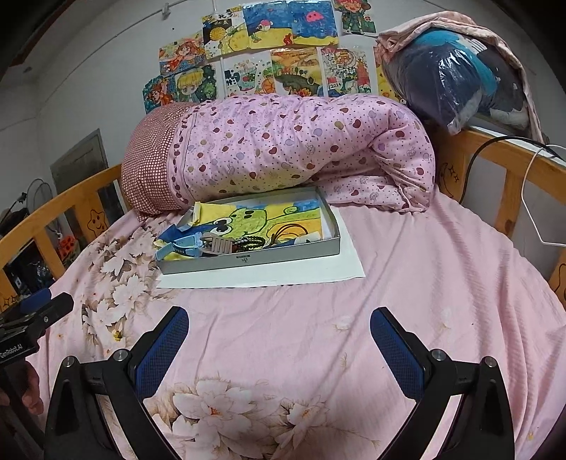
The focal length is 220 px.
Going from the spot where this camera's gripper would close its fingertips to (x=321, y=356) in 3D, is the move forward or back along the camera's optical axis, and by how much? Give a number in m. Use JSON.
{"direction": "forward", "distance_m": 0.088}

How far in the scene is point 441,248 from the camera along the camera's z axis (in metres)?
0.297

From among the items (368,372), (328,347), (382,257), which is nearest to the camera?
(368,372)

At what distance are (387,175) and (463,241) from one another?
0.261 meters

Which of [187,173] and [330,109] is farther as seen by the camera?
[187,173]

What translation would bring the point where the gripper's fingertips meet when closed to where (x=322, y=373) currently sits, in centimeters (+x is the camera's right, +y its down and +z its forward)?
(4.4, 9.7, 6.9)

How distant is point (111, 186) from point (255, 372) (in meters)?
1.738

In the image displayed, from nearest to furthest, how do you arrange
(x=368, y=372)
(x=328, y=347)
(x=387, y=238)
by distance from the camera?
(x=368, y=372) < (x=328, y=347) < (x=387, y=238)

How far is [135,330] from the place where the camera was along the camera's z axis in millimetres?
269

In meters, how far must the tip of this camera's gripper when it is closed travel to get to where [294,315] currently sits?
0.157

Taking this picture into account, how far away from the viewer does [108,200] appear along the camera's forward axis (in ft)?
4.394

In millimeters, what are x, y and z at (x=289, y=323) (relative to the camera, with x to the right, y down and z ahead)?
(13, 98, 265)

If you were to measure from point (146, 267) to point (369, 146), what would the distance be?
587 millimetres

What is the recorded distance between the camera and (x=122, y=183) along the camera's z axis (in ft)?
1.880

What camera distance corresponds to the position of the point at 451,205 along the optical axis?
1.237 ft

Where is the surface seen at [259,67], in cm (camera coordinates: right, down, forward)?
(-10.9, -97.6, 88.5)

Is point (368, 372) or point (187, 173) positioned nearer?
point (368, 372)

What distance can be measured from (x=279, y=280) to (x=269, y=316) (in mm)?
73

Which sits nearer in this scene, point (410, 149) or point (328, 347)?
point (328, 347)

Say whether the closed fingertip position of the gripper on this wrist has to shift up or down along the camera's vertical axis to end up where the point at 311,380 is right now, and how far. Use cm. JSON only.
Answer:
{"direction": "down", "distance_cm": 10.2}

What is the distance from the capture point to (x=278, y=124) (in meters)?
0.463

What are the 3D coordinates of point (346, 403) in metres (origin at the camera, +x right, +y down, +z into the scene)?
(0.065, 0.151, 0.162)

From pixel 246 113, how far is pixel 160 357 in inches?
23.71

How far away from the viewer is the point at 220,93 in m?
0.970

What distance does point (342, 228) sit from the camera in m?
0.434

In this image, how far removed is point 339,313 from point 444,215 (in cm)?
32.3

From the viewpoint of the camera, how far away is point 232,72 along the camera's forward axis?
0.897m
